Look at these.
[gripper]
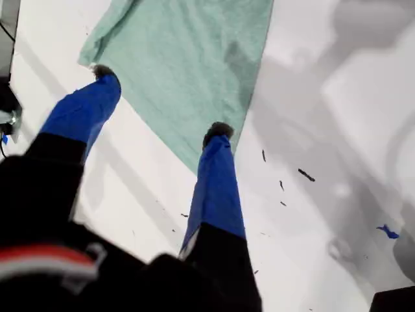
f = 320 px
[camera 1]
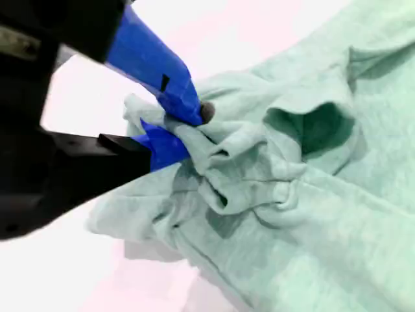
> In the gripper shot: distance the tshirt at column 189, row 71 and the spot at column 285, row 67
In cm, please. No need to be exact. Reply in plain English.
About 10 cm apart.
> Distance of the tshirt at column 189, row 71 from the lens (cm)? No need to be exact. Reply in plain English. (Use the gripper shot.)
It's about 32 cm away.
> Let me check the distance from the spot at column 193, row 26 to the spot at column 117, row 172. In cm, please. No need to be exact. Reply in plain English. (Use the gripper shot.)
I get 21 cm.
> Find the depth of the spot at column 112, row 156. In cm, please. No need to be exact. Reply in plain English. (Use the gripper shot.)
I'd say 42 cm.
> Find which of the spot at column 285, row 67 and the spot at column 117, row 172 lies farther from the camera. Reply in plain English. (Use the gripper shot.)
Probably the spot at column 117, row 172.
